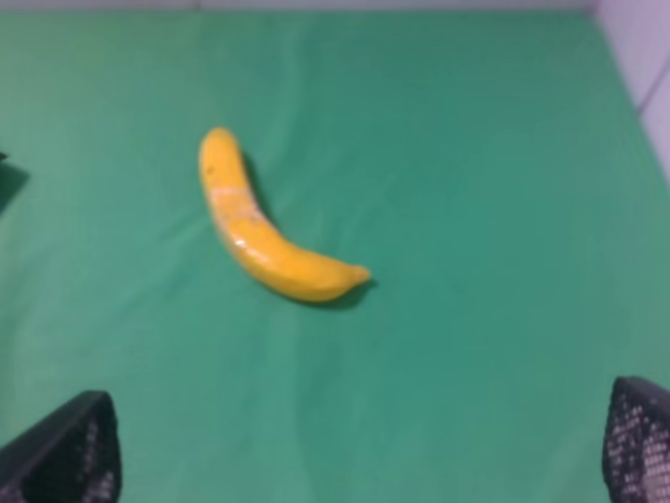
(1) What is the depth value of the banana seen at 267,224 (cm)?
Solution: 46.8 cm.
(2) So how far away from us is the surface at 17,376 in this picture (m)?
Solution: 0.415 m.
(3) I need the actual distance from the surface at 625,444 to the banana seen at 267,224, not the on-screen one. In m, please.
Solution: 0.378 m.
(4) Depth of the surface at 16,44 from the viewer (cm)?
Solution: 61.2 cm.
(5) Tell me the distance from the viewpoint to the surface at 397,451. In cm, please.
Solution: 40.1 cm.
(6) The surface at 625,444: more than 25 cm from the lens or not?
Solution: No.
